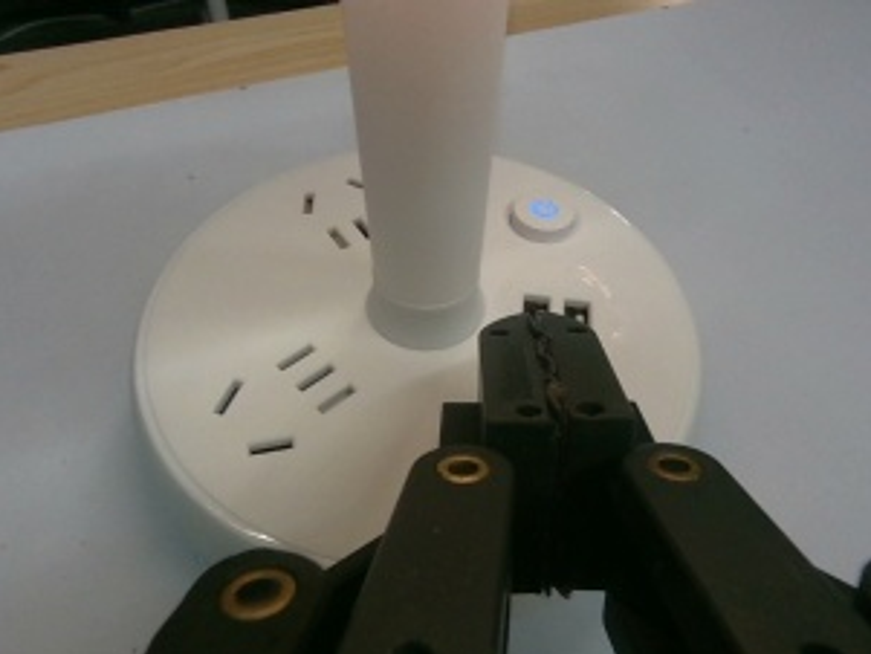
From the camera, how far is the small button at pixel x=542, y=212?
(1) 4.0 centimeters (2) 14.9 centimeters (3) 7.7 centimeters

(2) 14.9 centimeters

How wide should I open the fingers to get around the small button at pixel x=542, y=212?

1.6 centimeters

